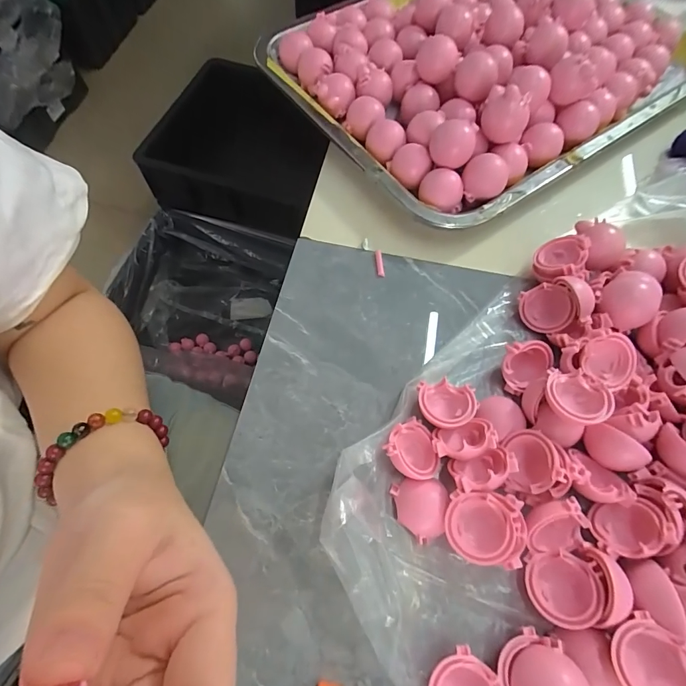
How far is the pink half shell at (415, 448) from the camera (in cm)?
18.9
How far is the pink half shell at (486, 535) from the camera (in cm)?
17.3
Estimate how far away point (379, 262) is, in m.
0.25
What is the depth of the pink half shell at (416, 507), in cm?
18.2
